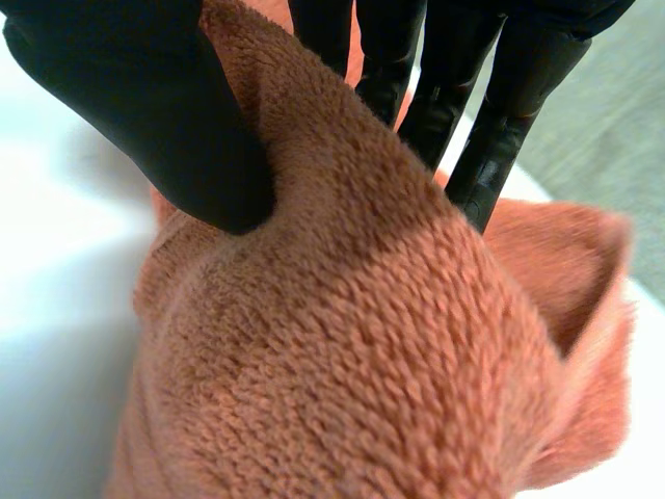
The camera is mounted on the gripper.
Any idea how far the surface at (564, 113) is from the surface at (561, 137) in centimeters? About 3.7cm.
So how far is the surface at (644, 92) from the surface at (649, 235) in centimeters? About 20.3cm.
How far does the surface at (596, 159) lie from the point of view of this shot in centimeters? About 61.6cm.
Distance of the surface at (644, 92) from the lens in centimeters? About 57.2cm.
